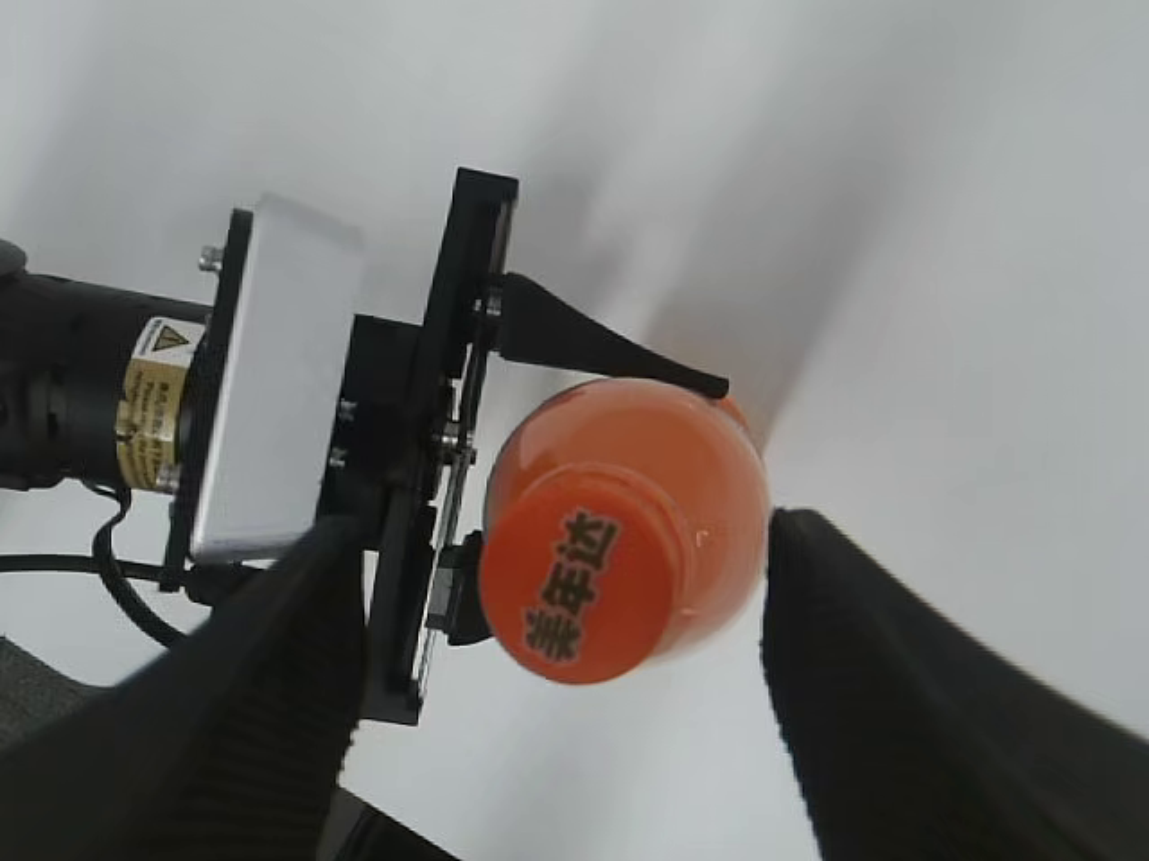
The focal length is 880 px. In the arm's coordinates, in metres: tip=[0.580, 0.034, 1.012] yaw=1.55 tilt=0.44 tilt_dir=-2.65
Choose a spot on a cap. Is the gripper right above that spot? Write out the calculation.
Cap: pixel (578, 585)
Spot straight below the gripper: (577, 573)
Offset right in the picture ~ 0.000 m
Offset up in the picture ~ -0.001 m
Picture right, in the arm's axes = (cos(yaw), sin(yaw)) = (cos(1.55), sin(1.55)) = (0.021, 1.000)
Picture up, in the arm's axes = (-sin(yaw), cos(yaw)) = (-1.000, 0.021)
Move = offset right * picture right + offset up * picture up = 0.000 * (0.021, 1.000) + (-0.001) * (-1.000, 0.021) = (0.001, 0.000) m
Target = tip + move = (0.580, 0.034) + (0.001, 0.000) = (0.581, 0.034) m
Distance to move = sqrt(0.001**2 + 0.000**2) = 0.001 m
Lined up (within 0.02 m)? 0.001 < 0.02, so yes
